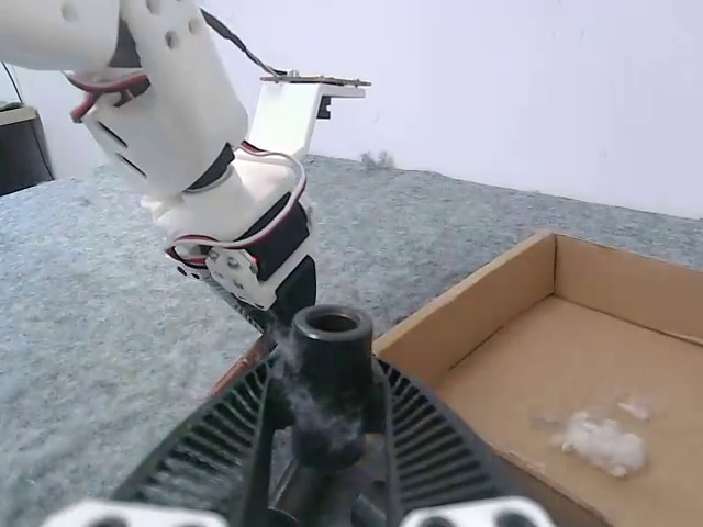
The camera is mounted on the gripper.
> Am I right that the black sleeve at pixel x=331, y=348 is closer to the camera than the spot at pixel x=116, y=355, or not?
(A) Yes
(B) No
(A) Yes
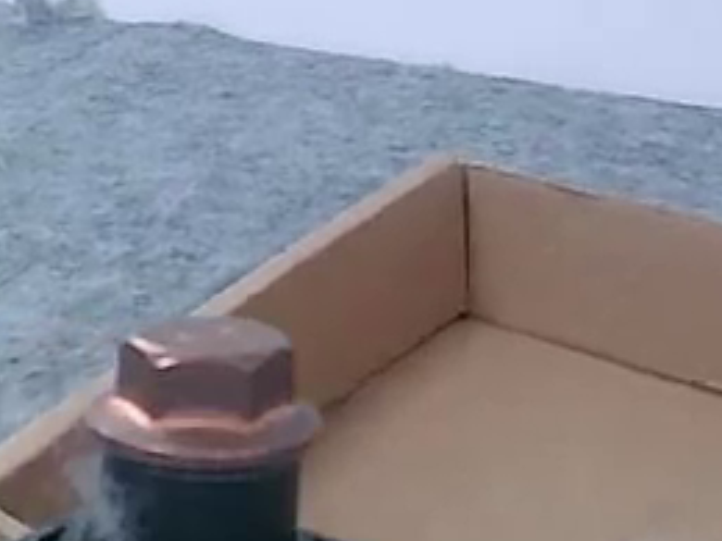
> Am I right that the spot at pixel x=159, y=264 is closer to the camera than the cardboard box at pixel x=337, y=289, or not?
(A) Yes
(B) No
(B) No
